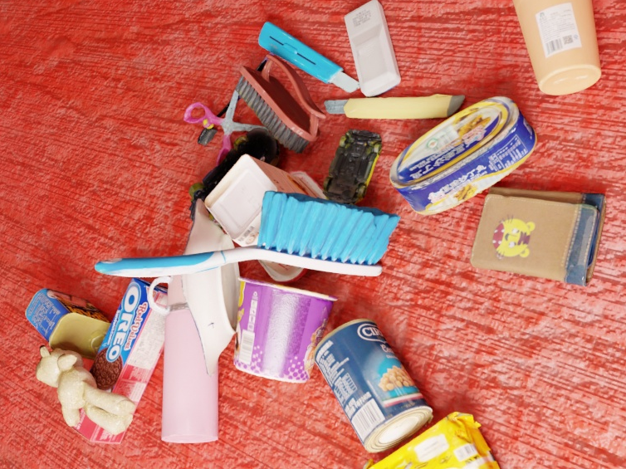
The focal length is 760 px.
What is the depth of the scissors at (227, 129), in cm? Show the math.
Edges: (191, 103), (226, 153)
Actual size parallel to the image plane: about 8.2 cm
Size in the image = sqrt((226 - 191)^2 + (153 - 103)^2) = 61 px
Depth = focal length * actual size / size in the image = 760 * 8.2 / 61 = 102.2 cm
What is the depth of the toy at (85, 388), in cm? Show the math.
Edges: (39, 349), (128, 427)
Actual size parallel to the image plane: about 14.3 cm
Size in the image = sqrt((128 - 39)^2 + (427 - 349)^2) = 118 px
Depth = focal length * actual size / size in the image = 760 * 14.3 / 118 = 92.1 cm
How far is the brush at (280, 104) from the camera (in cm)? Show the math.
Edges: (241, 66), (306, 147)
Actual size parallel to the image plane: about 12.9 cm
Size in the image = sqrt((306 - 241)^2 + (147 - 66)^2) = 104 px
Depth = focal length * actual size / size in the image = 760 * 12.9 / 104 = 94.3 cm
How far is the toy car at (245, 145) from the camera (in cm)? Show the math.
Edges: (190, 205), (279, 147)
Actual size parallel to the image plane: about 13.6 cm
Size in the image = sqrt((279 - 190)^2 + (205 - 147)^2) = 106 px
Depth = focal length * actual size / size in the image = 760 * 13.6 / 106 = 97.5 cm
